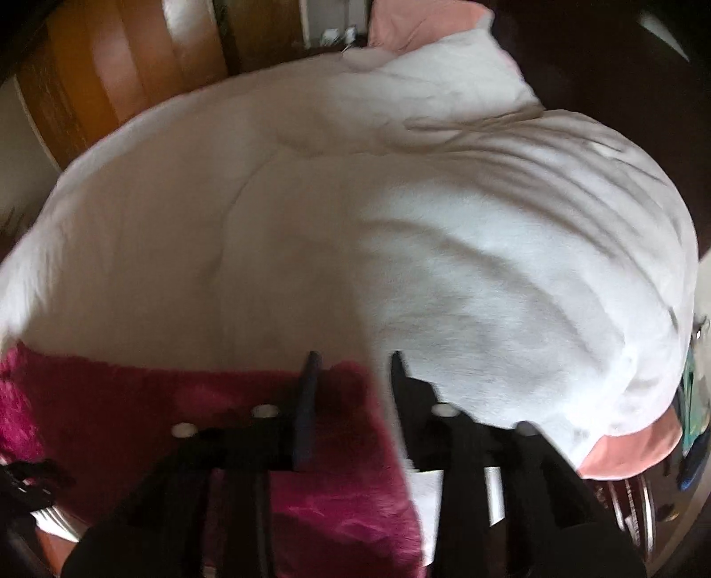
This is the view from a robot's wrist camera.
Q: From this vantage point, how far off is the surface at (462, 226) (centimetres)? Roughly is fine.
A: 19 centimetres.
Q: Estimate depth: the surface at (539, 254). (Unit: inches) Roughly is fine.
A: 7 inches.
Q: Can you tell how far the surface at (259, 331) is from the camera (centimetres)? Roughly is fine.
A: 21 centimetres.
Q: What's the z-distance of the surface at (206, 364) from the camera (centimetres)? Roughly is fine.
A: 22 centimetres.
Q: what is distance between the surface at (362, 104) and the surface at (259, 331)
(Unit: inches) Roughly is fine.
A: 16 inches.
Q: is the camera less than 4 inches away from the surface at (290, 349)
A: No.
